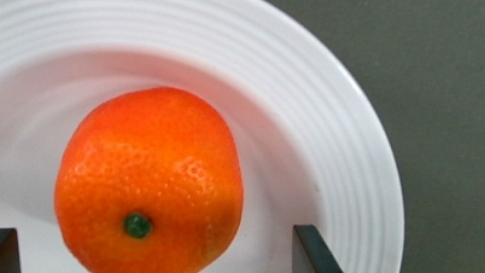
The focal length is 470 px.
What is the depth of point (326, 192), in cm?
18.0
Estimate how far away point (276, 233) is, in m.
0.200
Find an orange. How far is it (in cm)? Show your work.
Position in the image: (150, 180)
Edges: (54, 207), (240, 173)
Span in the image = sqrt((240 - 54)^2 + (207 - 173)^2) = 189 px
True span ≈ 6.3 cm
Depth = focal length * true span / span in the image = 470 * 6.3 / 189 = 15.7 cm
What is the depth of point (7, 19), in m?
0.161
